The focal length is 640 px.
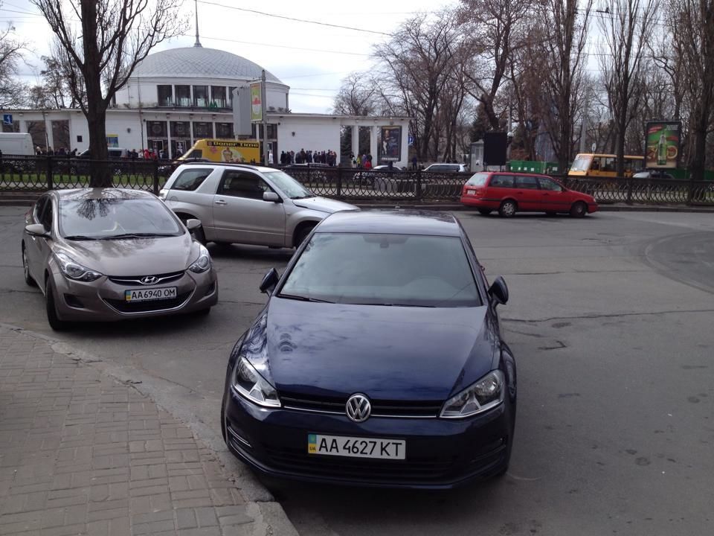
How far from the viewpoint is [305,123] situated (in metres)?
66.7

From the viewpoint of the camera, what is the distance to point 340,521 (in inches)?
138

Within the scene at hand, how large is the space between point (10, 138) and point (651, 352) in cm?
3909

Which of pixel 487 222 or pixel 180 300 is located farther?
pixel 487 222

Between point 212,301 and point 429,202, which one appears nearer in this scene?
point 212,301

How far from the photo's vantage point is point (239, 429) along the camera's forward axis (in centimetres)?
360

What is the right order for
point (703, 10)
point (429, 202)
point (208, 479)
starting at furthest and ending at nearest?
1. point (703, 10)
2. point (429, 202)
3. point (208, 479)

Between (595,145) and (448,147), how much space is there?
29.4m

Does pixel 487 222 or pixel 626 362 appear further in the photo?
pixel 487 222

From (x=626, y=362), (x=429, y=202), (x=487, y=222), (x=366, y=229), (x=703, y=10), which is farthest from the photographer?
(x=703, y=10)

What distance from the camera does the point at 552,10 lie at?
3266cm

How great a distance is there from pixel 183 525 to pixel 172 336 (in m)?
3.99

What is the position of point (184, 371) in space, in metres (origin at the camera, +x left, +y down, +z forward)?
(1.57, 0.94, 5.86)

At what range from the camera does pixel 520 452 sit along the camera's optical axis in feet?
14.4

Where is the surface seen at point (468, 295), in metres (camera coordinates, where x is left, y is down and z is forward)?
(-0.81, 0.20, 4.65)

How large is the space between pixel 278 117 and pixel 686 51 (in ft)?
139

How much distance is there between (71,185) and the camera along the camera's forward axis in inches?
843

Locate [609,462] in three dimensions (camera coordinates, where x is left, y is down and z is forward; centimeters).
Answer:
(-167, 128, 426)

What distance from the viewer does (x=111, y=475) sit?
365 cm

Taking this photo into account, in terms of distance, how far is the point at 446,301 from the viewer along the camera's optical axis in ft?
15.0

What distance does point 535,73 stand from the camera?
129 feet

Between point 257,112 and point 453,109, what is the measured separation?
37137 millimetres

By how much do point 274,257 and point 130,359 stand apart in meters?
6.72
